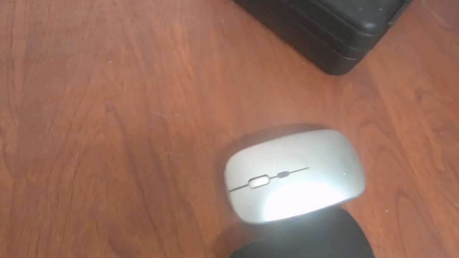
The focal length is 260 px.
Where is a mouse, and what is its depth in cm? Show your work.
Location: (300, 173)
Edges: (227, 194), (357, 156)
Size in pixels = √((357 - 227)² + (194 - 156)²) = 135 px
Real size ≈ 10.8 cm
Distance from the camera = focal length · real size / size in pixels = 260 · 10.8 / 135 = 20.8 cm
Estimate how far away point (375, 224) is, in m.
0.202
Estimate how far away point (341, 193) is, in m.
0.189
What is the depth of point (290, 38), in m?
0.249
